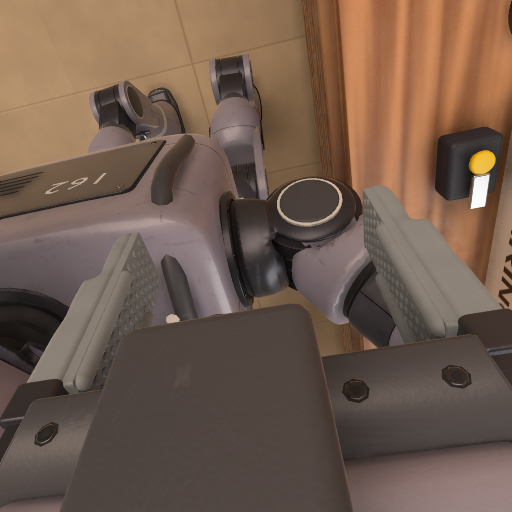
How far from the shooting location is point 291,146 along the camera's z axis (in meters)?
1.440

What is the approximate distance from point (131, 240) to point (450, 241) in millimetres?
695

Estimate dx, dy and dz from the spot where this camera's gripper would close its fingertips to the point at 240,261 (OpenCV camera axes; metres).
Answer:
(-0.013, 0.013, 0.160)

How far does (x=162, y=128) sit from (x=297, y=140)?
54.8 cm

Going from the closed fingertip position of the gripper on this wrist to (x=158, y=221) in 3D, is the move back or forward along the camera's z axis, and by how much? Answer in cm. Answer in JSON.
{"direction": "forward", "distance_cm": 9.1}

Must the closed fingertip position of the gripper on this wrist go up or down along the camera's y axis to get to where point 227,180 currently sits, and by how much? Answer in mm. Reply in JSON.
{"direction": "up", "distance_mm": 76}

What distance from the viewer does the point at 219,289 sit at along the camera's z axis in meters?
0.282

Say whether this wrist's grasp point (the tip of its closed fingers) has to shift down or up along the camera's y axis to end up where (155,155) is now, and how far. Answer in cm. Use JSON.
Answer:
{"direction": "up", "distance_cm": 9.4}

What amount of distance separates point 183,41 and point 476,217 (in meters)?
1.097

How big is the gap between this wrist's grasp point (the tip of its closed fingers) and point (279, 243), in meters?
0.154

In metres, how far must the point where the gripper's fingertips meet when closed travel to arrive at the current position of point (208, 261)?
0.115

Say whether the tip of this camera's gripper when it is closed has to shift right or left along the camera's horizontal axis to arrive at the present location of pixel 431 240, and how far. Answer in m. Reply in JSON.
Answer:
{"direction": "right", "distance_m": 0.054}

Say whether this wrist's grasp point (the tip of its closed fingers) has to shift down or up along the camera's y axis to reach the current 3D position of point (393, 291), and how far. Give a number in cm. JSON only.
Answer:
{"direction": "down", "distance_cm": 2.0}

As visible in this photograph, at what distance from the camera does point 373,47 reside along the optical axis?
515 mm

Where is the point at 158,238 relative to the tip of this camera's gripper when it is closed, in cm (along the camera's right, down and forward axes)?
(-6.8, -0.4, 9.5)

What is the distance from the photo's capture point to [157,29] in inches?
47.90

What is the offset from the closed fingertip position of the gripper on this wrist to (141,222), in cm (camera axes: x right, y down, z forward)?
(-7.9, -1.5, 9.1)

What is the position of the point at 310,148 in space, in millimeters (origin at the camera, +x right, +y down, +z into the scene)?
(219, -432, 1445)

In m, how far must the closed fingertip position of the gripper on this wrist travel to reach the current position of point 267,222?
0.156

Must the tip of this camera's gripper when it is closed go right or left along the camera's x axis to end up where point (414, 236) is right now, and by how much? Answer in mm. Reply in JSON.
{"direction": "right", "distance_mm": 50}
